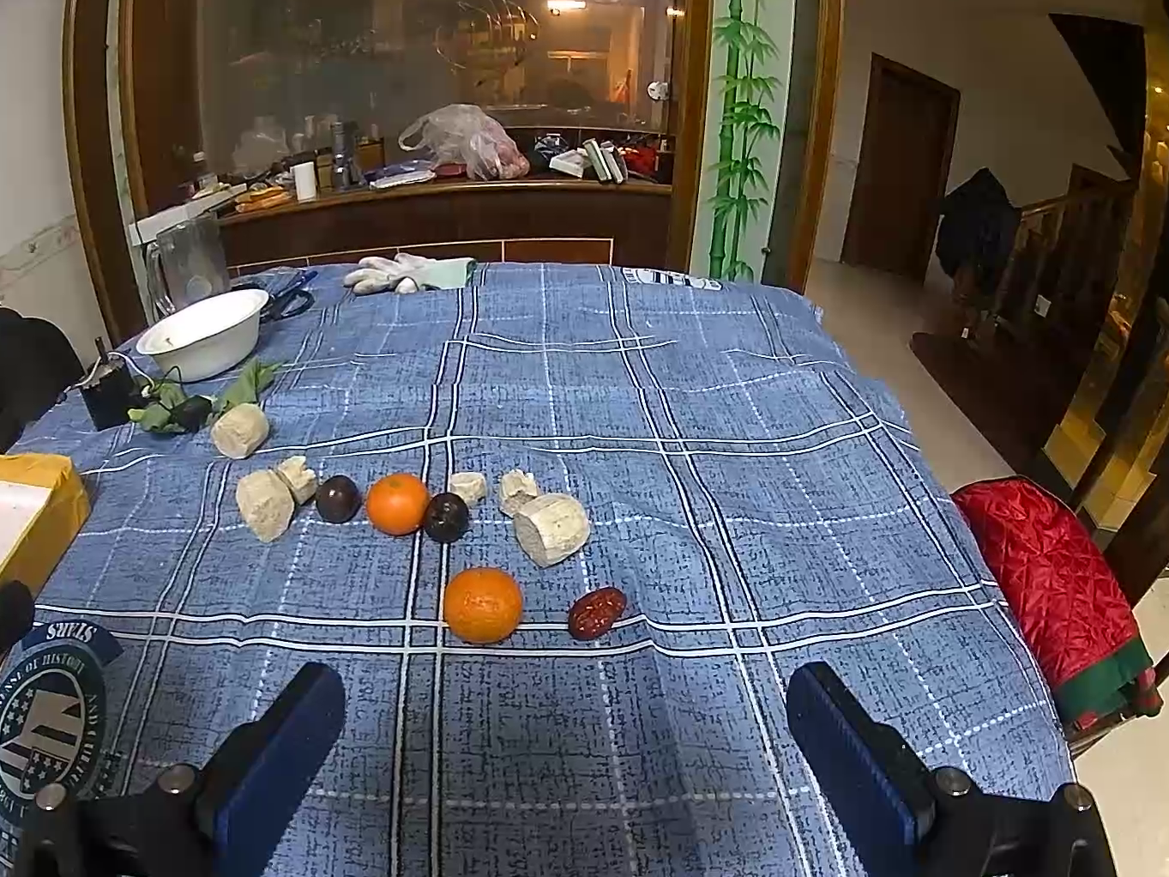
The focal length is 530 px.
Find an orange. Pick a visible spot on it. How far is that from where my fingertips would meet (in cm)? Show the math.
Where the fingertips would meet: pixel (566, 664), depth ≈ 12.9 cm
Orange: pixel (481, 601), depth ≈ 22.0 cm
Forward = object depth - fingertip depth = 22.0 - 12.9 = 9.1 cm
Right of the fingertips ≈ -3.5 cm
Down from the fingertips ≈ -0.2 cm
Distance = √(forward² + right² + down²) = √(9.1² + (-3.5)² + (-0.2)²) = 9.8 cm
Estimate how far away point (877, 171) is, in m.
3.001
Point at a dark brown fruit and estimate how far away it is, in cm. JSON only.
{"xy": [338, 496], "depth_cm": 28.1}
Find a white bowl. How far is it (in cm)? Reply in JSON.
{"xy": [209, 341], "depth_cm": 38.7}
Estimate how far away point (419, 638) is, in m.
0.234
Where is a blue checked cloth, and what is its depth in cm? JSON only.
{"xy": [548, 848], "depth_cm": 16.5}
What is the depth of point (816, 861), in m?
0.152
